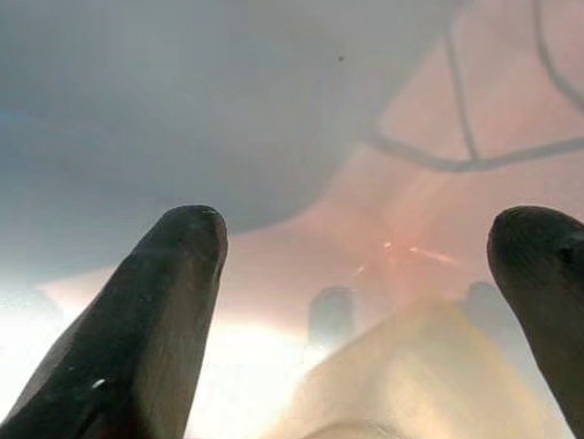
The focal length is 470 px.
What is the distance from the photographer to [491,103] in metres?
0.20

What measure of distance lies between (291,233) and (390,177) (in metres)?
0.06

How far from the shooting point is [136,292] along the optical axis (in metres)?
0.07

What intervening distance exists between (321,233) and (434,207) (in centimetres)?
5.9

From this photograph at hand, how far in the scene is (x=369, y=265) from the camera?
0.795 feet

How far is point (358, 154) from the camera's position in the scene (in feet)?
0.74

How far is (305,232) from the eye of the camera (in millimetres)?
238

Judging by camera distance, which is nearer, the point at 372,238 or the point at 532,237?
the point at 532,237

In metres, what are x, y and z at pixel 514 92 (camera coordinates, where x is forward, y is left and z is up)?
(0.198, -0.099, 0.056)

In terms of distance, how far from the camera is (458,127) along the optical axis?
0.22 m

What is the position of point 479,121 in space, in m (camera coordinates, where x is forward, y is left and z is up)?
(0.210, -0.088, 0.046)

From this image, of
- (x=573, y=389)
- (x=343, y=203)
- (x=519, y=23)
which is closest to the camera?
(x=573, y=389)

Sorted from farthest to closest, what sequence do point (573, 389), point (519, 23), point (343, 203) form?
point (343, 203), point (519, 23), point (573, 389)

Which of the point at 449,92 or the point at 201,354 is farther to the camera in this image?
the point at 449,92

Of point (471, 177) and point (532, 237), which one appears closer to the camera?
point (532, 237)

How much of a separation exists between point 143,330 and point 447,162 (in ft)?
0.63

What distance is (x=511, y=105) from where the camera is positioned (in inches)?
7.85

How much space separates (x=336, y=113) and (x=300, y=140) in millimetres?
21

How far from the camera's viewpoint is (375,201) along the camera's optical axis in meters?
0.24

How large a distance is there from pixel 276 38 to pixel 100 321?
153mm

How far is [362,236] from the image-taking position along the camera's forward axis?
0.25 meters

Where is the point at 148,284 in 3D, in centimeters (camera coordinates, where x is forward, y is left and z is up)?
(7.0, 2.1, -0.9)
